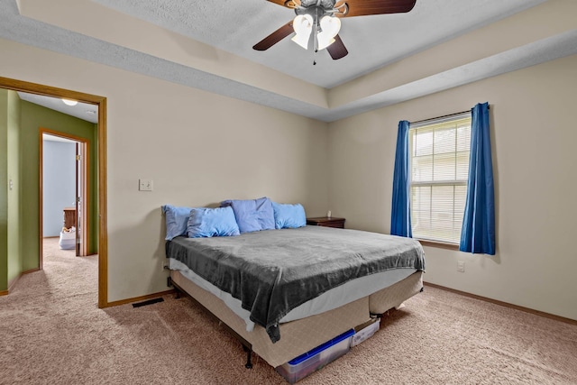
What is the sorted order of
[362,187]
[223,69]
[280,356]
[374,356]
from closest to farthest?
[280,356] → [374,356] → [223,69] → [362,187]

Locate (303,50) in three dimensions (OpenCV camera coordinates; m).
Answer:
(0.16, -1.54, 2.92)

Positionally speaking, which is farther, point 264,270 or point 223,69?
point 223,69

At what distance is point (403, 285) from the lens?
8.14 ft

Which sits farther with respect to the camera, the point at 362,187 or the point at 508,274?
the point at 362,187

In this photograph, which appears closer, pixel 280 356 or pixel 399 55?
pixel 280 356

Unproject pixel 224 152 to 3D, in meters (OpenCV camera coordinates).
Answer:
(-0.84, -0.52, 3.50)

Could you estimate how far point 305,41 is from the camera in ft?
6.45

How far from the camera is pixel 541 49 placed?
2.35m

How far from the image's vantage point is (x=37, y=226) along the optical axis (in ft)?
12.6

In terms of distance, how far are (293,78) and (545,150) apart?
2.82 m

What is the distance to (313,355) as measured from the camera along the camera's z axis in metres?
1.69

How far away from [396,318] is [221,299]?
1.58 m

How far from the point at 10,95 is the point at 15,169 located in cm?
90

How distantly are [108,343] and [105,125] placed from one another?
1.97m

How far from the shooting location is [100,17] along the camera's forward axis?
2.23 metres

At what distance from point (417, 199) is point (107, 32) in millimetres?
3804

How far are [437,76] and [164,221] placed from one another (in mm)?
3363

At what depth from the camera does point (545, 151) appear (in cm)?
258

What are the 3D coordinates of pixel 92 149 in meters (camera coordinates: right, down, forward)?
(-3.44, -0.76, 4.71)

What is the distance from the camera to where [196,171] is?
3258 mm

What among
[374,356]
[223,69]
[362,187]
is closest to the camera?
[374,356]

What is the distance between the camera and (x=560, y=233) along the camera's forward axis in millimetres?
2500
